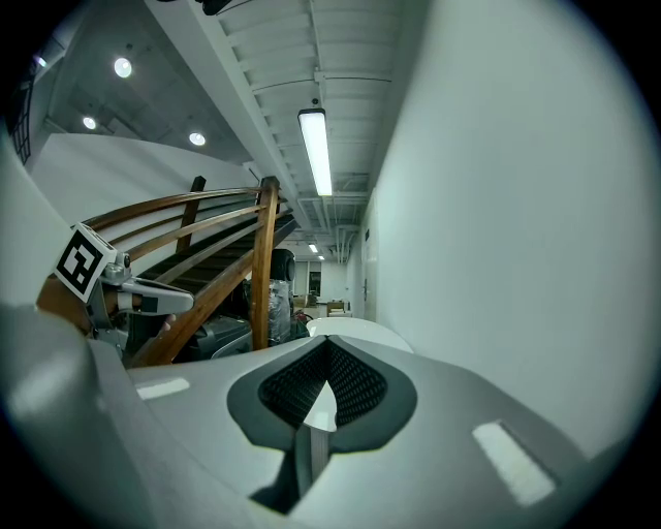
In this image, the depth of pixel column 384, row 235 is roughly 128.4cm.
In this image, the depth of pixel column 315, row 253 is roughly 423.3cm.
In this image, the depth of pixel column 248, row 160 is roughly 371.8cm.
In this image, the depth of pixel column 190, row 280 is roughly 103.6cm.
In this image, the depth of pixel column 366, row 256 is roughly 221.0cm.
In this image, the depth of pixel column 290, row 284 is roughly 297.7cm.
